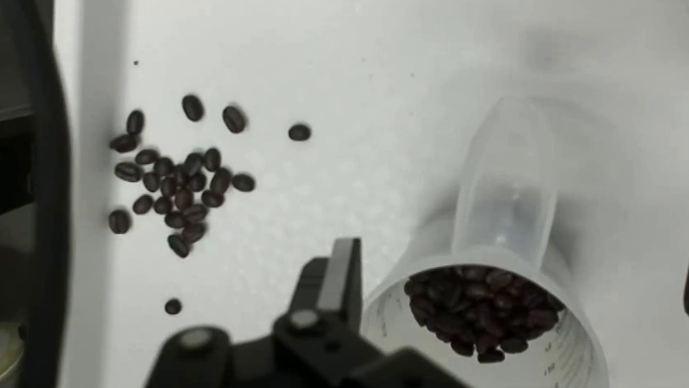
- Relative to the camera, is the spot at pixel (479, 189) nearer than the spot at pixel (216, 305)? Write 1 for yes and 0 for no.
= 1
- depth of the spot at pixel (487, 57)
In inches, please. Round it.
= 10
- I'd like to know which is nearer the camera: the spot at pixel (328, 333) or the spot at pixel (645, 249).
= spot at pixel (328, 333)
